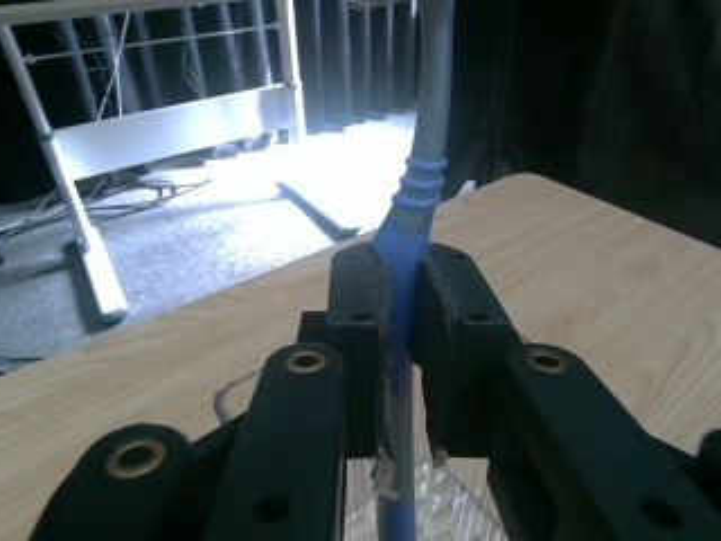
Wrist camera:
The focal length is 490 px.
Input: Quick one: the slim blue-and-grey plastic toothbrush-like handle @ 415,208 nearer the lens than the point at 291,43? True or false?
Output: True.
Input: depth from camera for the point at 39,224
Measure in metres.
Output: About 1.622 metres.
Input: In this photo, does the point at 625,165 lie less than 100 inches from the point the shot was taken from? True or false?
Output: True.
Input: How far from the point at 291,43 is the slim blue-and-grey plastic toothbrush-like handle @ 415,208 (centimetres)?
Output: About 158.4 centimetres.
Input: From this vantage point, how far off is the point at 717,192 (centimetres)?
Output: About 116.2 centimetres.
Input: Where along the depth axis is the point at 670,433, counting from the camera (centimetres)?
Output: About 28.1 centimetres.
